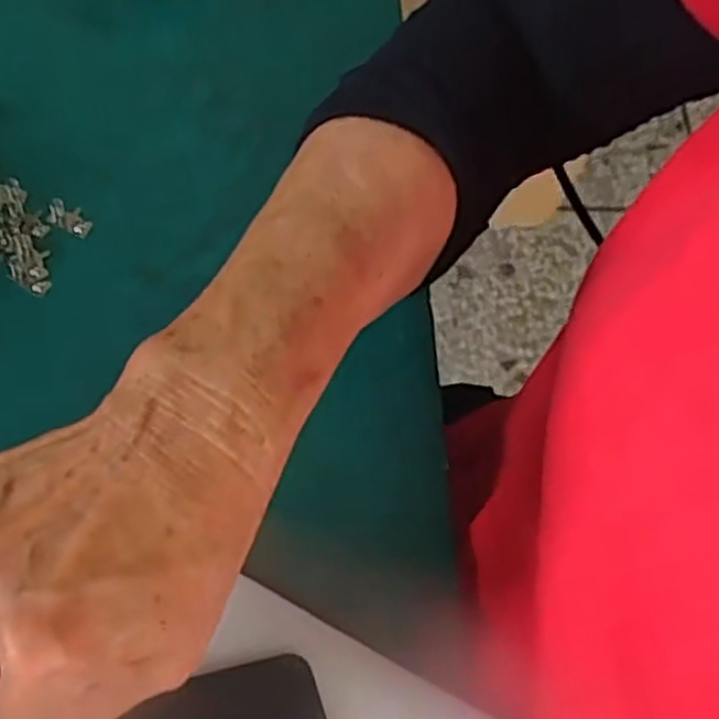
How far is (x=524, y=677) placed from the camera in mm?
288

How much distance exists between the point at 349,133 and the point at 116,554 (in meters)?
0.16

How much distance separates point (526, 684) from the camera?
0.29 meters

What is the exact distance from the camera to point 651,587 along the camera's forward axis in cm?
24.4

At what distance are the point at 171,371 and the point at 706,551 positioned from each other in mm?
147

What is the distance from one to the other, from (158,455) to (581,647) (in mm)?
144

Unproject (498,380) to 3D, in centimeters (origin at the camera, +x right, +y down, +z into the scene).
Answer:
(17.4, 3.8, 121.9)

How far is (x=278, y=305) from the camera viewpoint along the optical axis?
9.59 inches

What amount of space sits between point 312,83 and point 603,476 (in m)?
0.25

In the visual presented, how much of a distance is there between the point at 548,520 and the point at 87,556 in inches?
6.28

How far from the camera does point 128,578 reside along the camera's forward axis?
19.2 cm

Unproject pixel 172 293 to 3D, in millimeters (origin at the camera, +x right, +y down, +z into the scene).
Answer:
(-85, -28, 354)

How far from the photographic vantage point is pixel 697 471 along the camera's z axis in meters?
0.24

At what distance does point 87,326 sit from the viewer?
0.34 meters

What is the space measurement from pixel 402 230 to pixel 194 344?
0.265 feet

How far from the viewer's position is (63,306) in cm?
34.0

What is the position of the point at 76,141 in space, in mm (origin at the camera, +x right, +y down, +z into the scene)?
(-139, -105, 384)

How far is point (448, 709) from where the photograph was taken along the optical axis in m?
0.29
